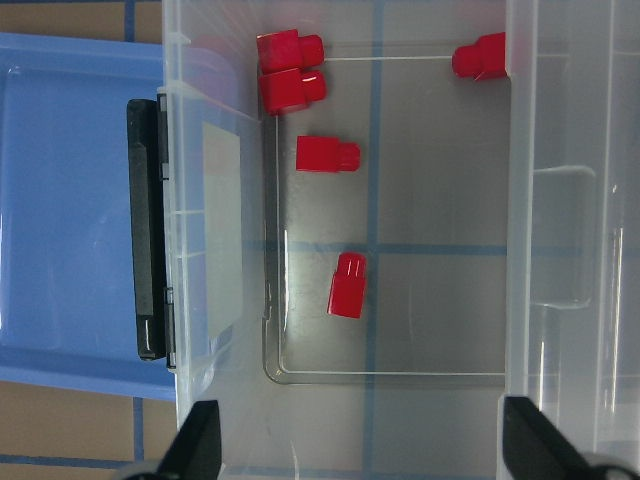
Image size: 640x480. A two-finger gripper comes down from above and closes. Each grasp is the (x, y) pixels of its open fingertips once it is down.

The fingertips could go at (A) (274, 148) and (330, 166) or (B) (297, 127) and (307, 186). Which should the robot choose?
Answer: B

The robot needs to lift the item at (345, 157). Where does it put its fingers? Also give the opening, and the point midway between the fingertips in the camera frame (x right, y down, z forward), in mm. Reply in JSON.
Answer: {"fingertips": [[328, 185], [330, 128]], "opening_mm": 53, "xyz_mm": [6, -79, 432]}

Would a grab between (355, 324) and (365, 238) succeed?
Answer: Yes

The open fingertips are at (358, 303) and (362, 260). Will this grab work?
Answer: No

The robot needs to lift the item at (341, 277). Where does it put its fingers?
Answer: [[320, 278], [374, 283]]

